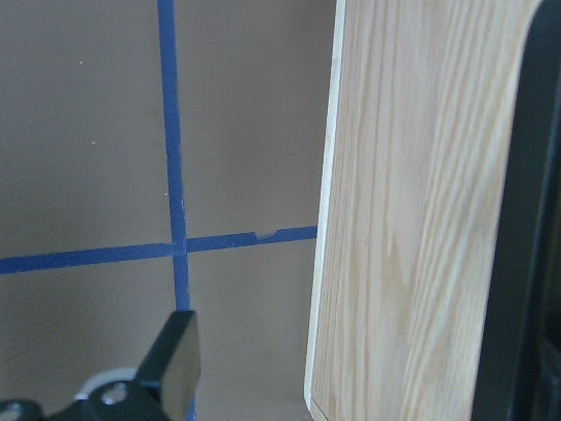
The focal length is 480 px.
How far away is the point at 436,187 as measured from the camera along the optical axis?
222 millimetres

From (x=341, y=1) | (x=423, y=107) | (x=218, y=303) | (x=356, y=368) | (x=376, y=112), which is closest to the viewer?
(x=423, y=107)

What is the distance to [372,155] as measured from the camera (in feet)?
0.93

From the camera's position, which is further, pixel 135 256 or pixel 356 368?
pixel 135 256

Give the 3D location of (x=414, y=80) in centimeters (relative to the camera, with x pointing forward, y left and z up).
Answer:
(23.9, -6.8, 6.6)

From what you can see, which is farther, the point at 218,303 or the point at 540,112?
the point at 218,303

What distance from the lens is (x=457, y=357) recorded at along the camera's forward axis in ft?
0.68

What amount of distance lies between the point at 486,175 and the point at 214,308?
0.23 meters

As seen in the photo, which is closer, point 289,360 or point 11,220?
point 11,220

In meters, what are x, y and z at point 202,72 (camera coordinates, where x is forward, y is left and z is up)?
(0.319, 0.051, 0.091)

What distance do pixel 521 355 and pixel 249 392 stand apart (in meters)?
0.29

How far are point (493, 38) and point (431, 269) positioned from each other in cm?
10.5

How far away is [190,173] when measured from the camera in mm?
329

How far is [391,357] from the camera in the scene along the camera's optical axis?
0.853 feet

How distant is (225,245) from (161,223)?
47 mm

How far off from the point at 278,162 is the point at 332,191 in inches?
1.73

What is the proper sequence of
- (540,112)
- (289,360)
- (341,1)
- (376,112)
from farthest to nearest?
(289,360), (341,1), (376,112), (540,112)

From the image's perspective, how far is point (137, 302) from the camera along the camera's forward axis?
334mm

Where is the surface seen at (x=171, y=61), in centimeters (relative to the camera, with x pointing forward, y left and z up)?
(31.2, 7.0, 9.6)

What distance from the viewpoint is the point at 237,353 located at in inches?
14.35

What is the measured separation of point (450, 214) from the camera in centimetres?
21.2

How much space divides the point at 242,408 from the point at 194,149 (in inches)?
7.94

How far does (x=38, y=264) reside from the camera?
311 millimetres
